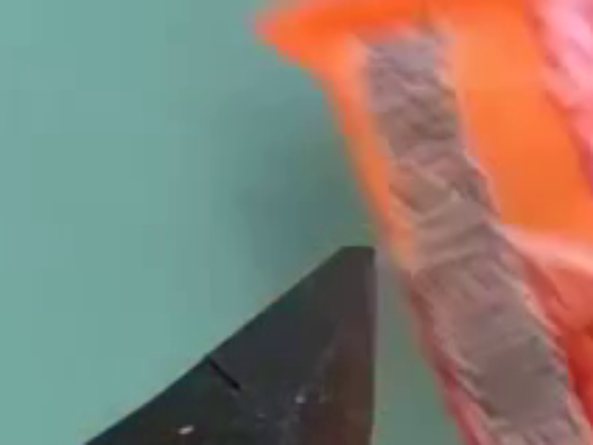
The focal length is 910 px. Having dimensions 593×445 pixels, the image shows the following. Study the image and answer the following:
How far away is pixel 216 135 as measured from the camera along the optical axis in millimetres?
171

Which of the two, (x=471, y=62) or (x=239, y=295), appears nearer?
(x=471, y=62)

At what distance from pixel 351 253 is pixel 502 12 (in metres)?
0.042

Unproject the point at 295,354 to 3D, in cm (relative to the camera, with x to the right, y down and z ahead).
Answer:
(0.0, 1.1, 7.9)

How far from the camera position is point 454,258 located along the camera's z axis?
0.123 metres

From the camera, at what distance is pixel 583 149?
0.377ft

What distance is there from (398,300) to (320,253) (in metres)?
0.017

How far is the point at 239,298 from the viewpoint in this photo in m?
0.173

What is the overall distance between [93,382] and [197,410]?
0.390 ft

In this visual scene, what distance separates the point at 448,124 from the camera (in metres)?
0.123

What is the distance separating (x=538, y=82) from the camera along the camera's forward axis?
0.118m

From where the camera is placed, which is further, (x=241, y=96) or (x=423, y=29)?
(x=241, y=96)

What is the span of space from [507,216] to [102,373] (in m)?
0.095

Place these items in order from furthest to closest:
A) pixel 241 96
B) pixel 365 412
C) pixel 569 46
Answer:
pixel 241 96 > pixel 569 46 > pixel 365 412

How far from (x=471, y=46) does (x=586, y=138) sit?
20mm

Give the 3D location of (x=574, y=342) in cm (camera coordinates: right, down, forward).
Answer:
(3.7, 1.6, 11.8)

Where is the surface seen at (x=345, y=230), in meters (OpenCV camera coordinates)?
(0.009, 0.001, 0.165)

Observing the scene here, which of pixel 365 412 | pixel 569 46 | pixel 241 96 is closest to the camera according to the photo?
pixel 365 412

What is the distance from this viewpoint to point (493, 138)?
0.120 metres

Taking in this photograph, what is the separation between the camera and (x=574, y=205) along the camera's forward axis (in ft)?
0.380

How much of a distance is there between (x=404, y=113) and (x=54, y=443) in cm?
10.4

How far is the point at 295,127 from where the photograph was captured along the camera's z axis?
0.166 meters

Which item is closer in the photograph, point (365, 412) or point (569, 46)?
point (365, 412)
